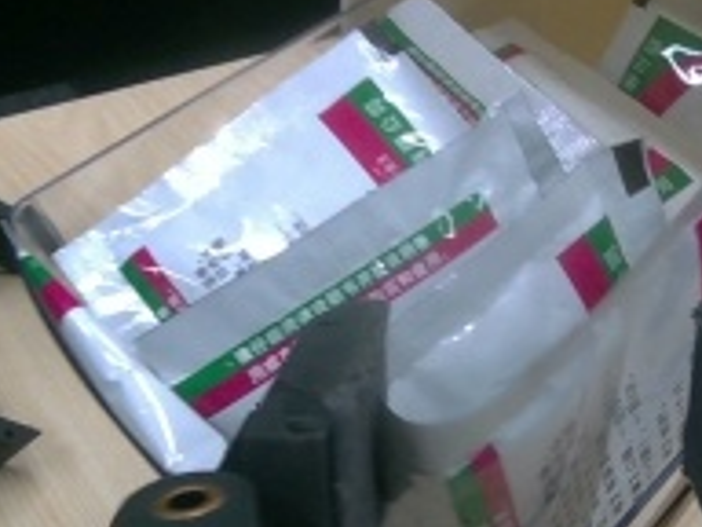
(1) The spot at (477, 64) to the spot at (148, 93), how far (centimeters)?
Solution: 30 cm
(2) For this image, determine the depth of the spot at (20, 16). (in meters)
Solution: 0.81 m
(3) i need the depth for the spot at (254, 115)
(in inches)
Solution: 7 in
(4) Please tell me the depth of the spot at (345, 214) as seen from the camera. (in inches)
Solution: 5 in
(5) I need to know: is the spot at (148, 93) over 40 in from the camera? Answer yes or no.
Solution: no
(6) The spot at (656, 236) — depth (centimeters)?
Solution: 14 cm
